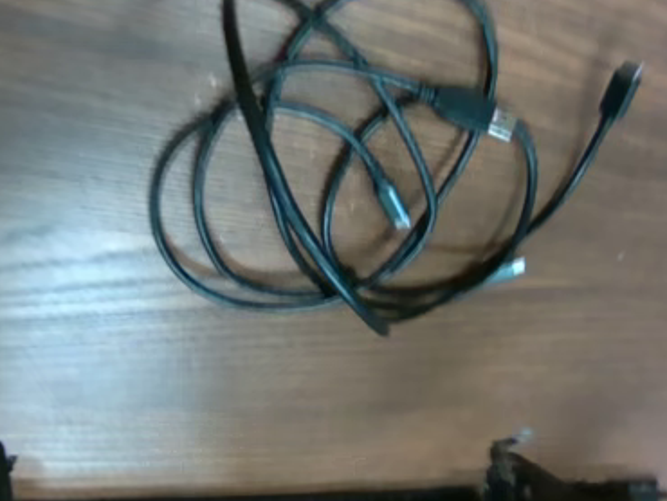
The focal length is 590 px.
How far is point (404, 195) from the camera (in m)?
0.307
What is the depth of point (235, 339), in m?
0.337
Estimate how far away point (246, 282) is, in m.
0.310
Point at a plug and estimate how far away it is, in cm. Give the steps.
Pixel: (626, 76)
Edges: (607, 118), (635, 61)
Apparent span = √((635 - 607)² + (118 - 61)²) = 64 px
Actual span ≈ 2.8 cm
Distance = focal length · actual span / apparent span = 590 · 2.8 / 64 = 25.8 cm
